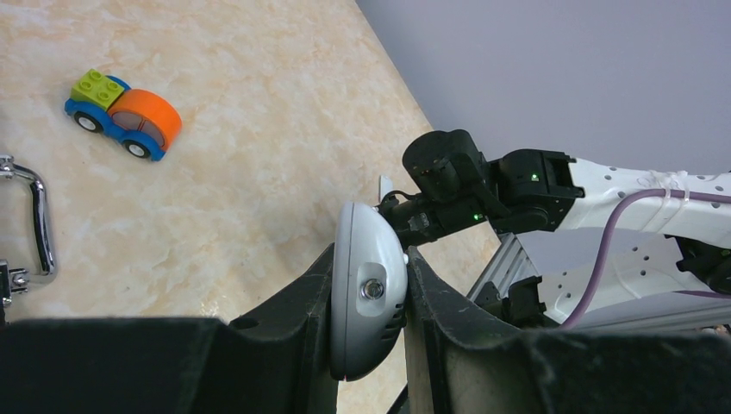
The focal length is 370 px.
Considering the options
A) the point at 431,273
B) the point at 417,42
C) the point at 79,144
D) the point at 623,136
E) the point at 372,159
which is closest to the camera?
the point at 431,273

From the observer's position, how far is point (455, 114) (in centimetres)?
88.6

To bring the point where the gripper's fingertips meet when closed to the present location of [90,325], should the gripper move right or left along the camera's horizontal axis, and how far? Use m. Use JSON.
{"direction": "left", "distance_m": 0.025}

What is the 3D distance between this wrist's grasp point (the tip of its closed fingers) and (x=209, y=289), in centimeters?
31.0

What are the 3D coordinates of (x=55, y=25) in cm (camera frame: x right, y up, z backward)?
(-33.8, 19.4, -39.4)

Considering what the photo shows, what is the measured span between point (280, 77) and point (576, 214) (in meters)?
0.467

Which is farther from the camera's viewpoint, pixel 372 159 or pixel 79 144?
pixel 372 159

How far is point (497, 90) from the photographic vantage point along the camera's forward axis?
81.2 cm

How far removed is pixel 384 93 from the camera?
781 mm

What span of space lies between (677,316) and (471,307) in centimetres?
92.4

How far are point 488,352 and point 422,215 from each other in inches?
14.98

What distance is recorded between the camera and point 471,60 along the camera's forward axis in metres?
0.818

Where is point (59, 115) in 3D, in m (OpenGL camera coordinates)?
(-0.309, 0.091, -0.365)

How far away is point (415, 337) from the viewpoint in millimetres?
101

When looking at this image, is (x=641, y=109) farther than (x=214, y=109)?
Yes

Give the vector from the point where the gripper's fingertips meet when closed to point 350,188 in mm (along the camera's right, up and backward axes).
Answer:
(-34, 49, -453)

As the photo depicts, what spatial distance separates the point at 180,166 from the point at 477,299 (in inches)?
21.85

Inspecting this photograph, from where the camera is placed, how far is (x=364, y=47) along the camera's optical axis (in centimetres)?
80.0

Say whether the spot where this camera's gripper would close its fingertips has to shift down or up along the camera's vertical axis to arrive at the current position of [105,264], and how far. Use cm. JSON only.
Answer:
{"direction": "down", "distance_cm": 3.4}

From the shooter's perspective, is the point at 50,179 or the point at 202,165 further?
the point at 202,165

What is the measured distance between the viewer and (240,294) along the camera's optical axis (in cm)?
41.8

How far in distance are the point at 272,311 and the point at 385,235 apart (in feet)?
0.110

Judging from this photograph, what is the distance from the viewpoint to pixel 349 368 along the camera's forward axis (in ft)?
0.298

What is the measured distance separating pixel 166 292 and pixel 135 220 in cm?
8.0

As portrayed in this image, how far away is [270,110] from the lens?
0.551 m

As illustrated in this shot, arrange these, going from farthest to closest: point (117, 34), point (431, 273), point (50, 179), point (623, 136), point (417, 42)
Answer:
point (417, 42)
point (623, 136)
point (117, 34)
point (50, 179)
point (431, 273)

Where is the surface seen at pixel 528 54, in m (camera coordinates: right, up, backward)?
(0.319, 0.309, -0.751)
